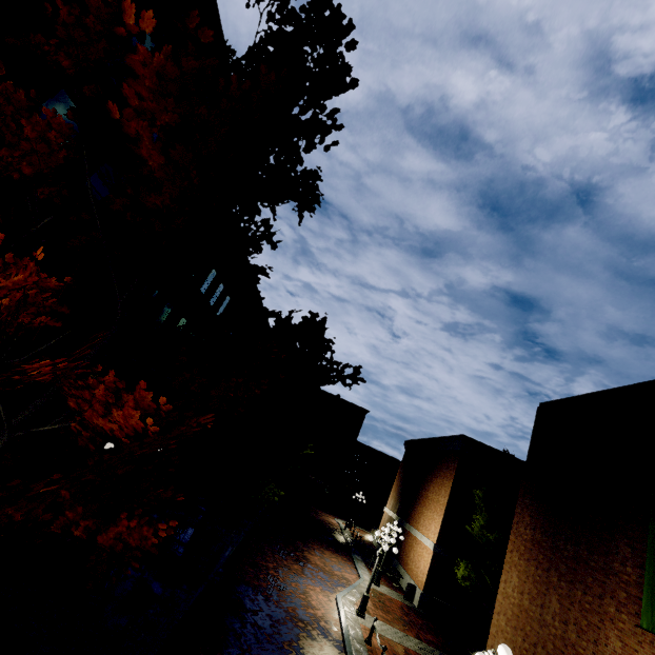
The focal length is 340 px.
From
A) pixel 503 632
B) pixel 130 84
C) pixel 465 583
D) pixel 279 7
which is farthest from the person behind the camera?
pixel 465 583

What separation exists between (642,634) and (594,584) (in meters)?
1.71

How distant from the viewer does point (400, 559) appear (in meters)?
24.9

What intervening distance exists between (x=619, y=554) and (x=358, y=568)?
54.5 feet

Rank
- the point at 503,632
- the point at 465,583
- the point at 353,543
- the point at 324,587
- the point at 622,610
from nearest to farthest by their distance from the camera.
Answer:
1. the point at 622,610
2. the point at 503,632
3. the point at 324,587
4. the point at 465,583
5. the point at 353,543

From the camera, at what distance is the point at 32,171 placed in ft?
13.2

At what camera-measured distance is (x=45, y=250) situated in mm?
4906

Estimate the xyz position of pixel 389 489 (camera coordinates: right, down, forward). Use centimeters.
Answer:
(987, 2600, 5374)

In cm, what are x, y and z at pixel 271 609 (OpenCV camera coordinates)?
(-206, 1030, 1217)

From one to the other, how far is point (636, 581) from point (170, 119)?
14.5 meters

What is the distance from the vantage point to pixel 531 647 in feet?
37.0

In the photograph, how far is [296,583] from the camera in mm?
15389

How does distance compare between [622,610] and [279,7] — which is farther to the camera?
[622,610]

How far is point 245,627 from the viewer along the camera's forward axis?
10417mm

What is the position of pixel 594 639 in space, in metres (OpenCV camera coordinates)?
(7.51, 8.80, 9.42)

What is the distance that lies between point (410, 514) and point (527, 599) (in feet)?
50.5

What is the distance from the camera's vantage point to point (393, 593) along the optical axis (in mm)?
20063

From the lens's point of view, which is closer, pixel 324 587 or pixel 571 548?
pixel 571 548

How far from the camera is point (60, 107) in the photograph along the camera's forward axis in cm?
746

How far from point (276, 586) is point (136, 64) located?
17.5 metres

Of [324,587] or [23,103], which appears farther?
[324,587]

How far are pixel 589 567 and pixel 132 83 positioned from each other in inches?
624

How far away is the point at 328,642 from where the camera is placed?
38.3 ft
